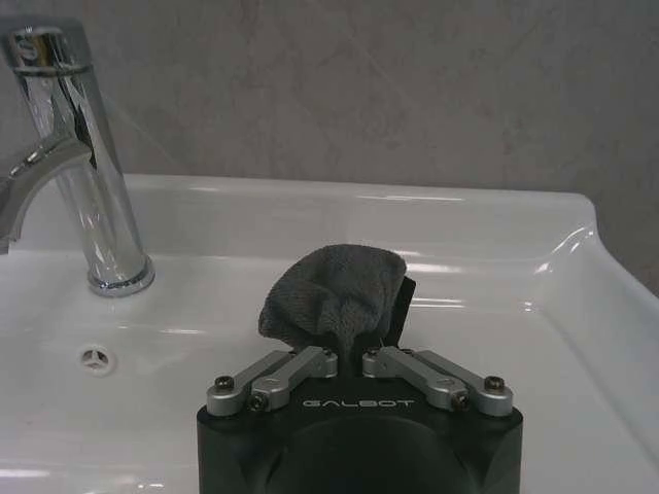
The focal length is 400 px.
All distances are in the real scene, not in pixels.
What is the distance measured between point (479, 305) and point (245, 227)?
204 millimetres

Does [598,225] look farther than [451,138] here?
Yes

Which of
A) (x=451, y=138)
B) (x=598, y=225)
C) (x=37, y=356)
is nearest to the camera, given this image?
(x=37, y=356)

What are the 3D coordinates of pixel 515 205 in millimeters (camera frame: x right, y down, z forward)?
(165, -39, 344)

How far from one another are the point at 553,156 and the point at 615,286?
120mm

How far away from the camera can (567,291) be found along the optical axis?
12.57 inches

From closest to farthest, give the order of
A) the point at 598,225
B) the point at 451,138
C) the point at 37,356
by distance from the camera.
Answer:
the point at 37,356
the point at 451,138
the point at 598,225

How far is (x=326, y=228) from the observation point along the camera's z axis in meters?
0.344

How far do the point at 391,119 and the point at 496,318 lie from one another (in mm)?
180

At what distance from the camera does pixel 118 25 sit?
284 mm

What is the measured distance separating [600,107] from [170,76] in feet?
1.128

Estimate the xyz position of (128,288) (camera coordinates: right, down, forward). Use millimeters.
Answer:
(-152, 30, 308)

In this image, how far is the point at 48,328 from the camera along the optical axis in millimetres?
284

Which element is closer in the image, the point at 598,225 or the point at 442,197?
the point at 442,197

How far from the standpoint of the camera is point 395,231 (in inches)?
13.45

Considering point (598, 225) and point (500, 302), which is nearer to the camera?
point (500, 302)

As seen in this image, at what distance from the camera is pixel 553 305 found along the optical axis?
1.061ft

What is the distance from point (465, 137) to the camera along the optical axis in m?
0.333

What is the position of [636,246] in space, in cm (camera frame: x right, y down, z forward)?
(31.2, -0.4, 39.5)

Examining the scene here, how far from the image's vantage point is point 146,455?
25.5 centimetres

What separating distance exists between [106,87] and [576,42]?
0.359m

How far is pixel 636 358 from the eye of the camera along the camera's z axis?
0.851 ft

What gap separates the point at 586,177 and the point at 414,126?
0.549 feet
